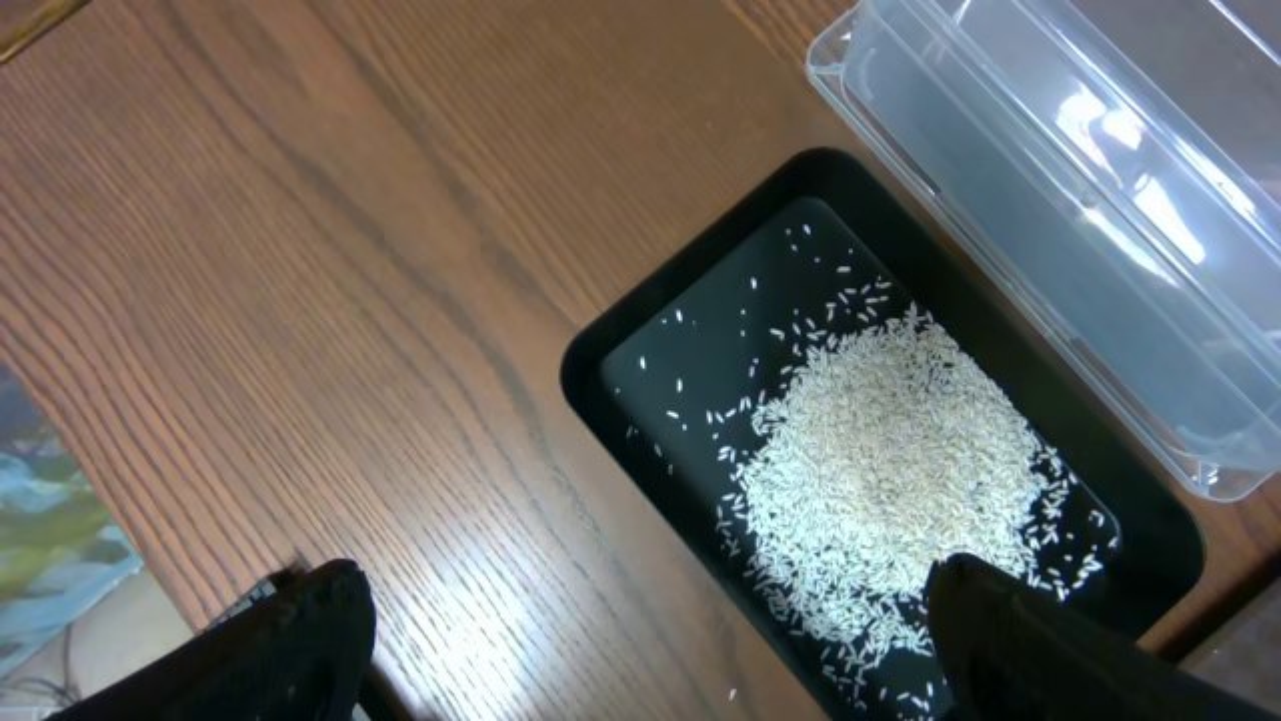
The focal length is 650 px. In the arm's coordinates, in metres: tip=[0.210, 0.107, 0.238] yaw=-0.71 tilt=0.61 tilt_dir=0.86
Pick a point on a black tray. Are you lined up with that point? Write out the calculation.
Black tray: pixel (741, 283)
Where the gripper would land, going straight down: (643, 497)
Gap right in the picture ≈ 0.053 m
Gap up in the picture ≈ 0.114 m
Picture right, in the arm's axes = (cos(yaw), sin(yaw)) = (cos(-0.71), sin(-0.71)) = (0.758, -0.652)
Picture up, in the arm's axes = (-sin(yaw), cos(yaw)) = (0.652, 0.758)
Move = gap right * picture right + gap up * picture up = 0.053 * (0.758, -0.652) + 0.114 * (0.652, 0.758) = (0.115, 0.052) m
New position = tip + move = (0.210, 0.107) + (0.115, 0.052) = (0.325, 0.159) m
Distance to move = sqrt(0.115^2 + 0.052^2) = 0.126 m
Lined up (within 0.02 m)? 0.126 >= 0.02, so no
